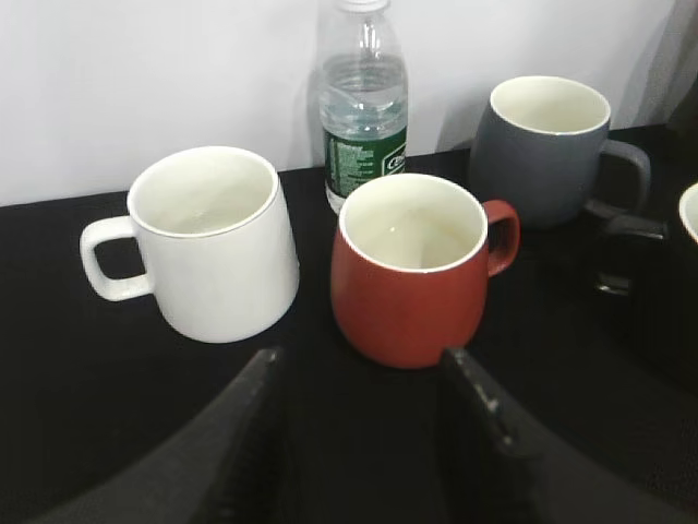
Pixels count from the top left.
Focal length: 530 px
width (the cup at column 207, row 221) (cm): 11.4
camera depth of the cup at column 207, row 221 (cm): 32.4
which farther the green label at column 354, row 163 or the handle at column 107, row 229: green label
